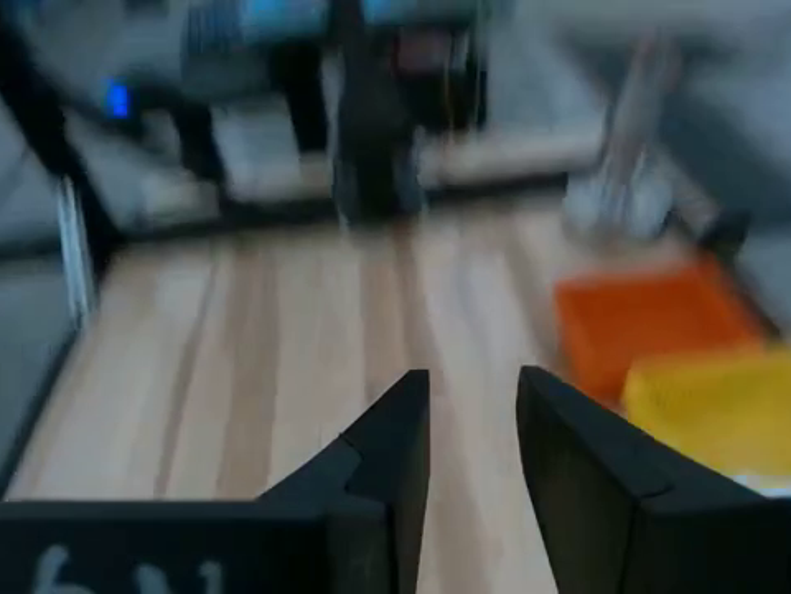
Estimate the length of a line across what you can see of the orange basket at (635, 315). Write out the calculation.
Actual size ≈ 17.4 cm
Opposite edges: (564, 351), (737, 297)
Apparent size = √((737 - 564)² + (351 - 297)²) = 181 px
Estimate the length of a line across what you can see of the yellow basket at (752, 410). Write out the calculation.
Actual size ≈ 10.6 cm
Opposite edges: (753, 348), (766, 481)
Apparent size = √((766 - 753)² + (481 - 348)²) = 134 px
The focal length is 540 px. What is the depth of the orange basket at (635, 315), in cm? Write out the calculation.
Distance = focal length × actual size / apparent size = 540 × 17.4 / 181 = 51.9 cm
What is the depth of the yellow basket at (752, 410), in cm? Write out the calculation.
Distance = focal length × actual size / apparent size = 540 × 10.6 / 134 = 42.7 cm
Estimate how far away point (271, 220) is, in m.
0.748
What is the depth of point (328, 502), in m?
0.059
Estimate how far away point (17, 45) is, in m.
0.565
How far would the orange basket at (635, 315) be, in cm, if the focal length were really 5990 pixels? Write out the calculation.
Distance = focal length × actual size / apparent size = 5990 × 17.4 / 181 = 575.8 cm
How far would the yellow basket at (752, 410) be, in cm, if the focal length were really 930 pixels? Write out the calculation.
Distance = focal length × actual size / apparent size = 930 × 10.6 / 134 = 73.6 cm
